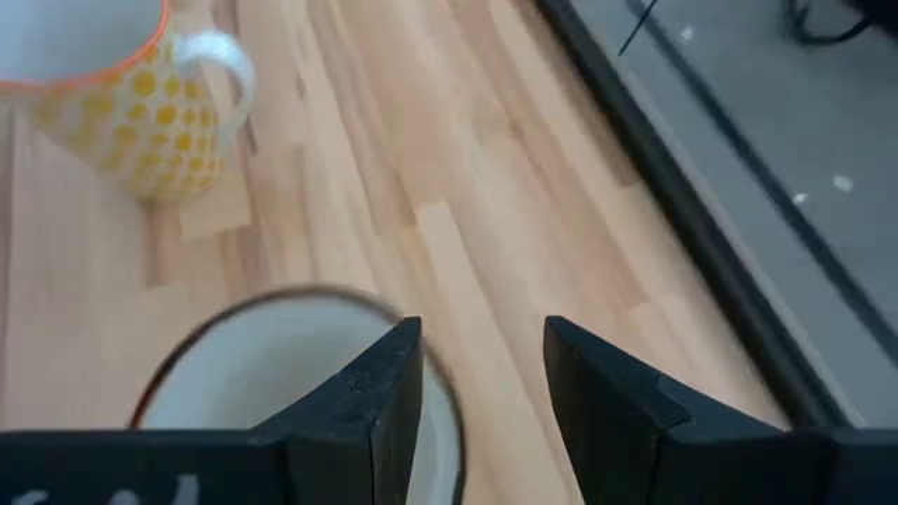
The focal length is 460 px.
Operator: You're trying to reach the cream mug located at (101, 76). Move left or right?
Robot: Left
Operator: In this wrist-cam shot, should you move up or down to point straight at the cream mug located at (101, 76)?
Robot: Up
